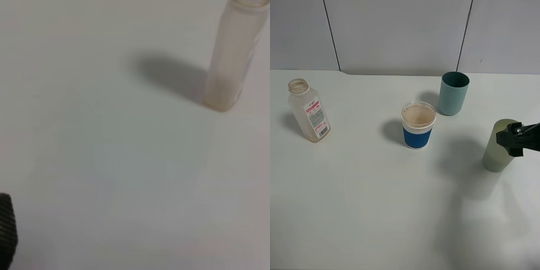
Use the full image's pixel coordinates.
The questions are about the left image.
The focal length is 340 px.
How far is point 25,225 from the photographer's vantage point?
31.3 cm

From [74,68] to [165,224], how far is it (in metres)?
0.243

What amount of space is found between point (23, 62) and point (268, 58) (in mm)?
326

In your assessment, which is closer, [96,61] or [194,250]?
[194,250]

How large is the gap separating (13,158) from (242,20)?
0.858 feet

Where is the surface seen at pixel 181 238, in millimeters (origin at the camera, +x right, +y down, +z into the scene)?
(41, 91, 305)

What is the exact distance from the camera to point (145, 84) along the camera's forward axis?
1.411 ft

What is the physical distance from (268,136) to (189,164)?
9.5cm

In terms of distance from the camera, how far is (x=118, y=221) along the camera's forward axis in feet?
1.032

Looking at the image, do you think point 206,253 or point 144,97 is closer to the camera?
point 206,253

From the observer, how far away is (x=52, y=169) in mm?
351

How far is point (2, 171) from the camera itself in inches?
13.76

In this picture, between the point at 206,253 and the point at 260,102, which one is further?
the point at 260,102

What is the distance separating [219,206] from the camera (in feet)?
1.062

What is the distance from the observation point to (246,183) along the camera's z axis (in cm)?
34.0

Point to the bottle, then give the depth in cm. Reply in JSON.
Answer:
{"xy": [234, 55], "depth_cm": 34.1}

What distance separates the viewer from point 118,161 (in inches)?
14.05

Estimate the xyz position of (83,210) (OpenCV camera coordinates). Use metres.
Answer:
(-0.049, 0.071, 0.322)
